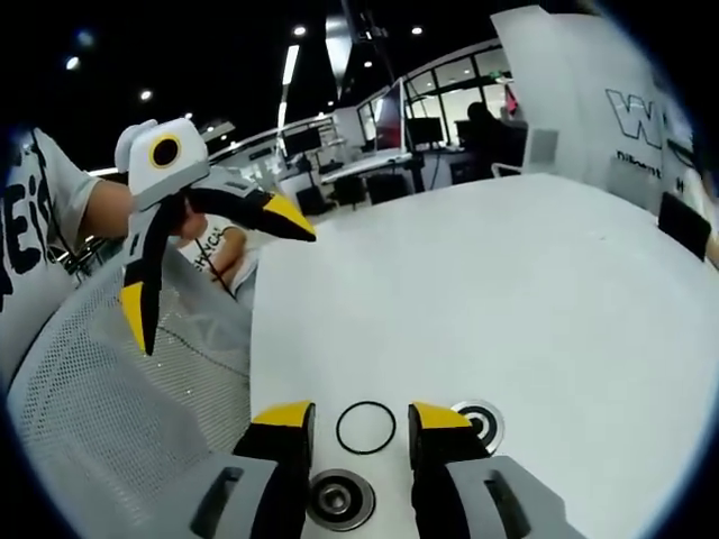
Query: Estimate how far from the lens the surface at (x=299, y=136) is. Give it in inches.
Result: 107 in.
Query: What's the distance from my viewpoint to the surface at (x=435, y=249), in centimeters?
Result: 34 cm.
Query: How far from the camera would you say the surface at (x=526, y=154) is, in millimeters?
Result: 1030 mm.
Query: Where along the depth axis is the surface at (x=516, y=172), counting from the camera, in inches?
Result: 47 in.
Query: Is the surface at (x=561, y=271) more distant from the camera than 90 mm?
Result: Yes.
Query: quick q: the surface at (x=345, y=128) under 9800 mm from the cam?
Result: Yes.
